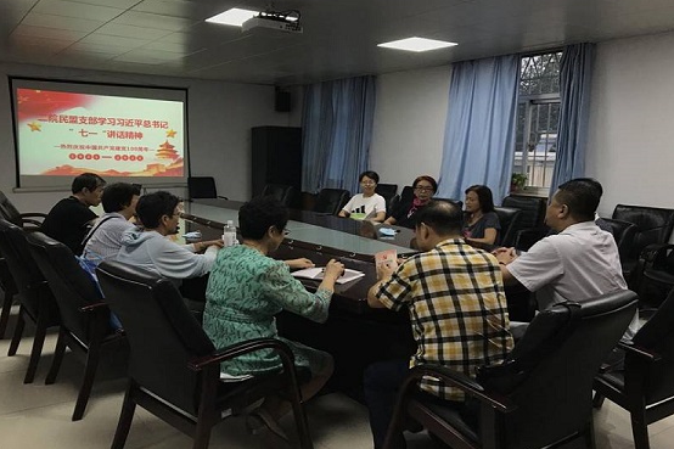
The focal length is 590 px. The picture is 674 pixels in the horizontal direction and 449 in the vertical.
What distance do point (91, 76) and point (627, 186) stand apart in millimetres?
6490

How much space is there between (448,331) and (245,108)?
7701 millimetres

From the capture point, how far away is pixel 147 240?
255 cm

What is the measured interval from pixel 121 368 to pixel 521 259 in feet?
7.13

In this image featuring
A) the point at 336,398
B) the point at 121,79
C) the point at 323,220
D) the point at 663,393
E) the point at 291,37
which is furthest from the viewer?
the point at 121,79

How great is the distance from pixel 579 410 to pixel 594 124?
419 centimetres

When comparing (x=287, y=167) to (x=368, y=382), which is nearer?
(x=368, y=382)

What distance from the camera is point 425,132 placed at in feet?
23.1

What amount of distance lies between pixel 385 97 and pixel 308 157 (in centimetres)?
171

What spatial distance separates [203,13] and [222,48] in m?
1.51

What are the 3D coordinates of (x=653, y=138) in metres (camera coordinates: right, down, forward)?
(2.66, -0.73, 4.94)

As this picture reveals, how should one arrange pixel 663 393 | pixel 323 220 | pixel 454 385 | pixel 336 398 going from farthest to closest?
pixel 323 220 → pixel 336 398 → pixel 663 393 → pixel 454 385

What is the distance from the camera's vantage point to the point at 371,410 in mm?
2069

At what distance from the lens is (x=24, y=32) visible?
5.12 metres

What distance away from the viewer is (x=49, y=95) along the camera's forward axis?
746 cm

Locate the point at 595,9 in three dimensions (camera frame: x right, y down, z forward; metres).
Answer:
(1.77, -1.48, 4.04)

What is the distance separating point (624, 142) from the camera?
203 inches

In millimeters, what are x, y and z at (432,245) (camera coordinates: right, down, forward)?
(320, 69, 1965)

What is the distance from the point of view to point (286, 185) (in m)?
8.72

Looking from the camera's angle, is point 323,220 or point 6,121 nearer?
point 323,220

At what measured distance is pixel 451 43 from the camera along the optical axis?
17.5 ft

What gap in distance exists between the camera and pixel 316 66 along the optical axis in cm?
691
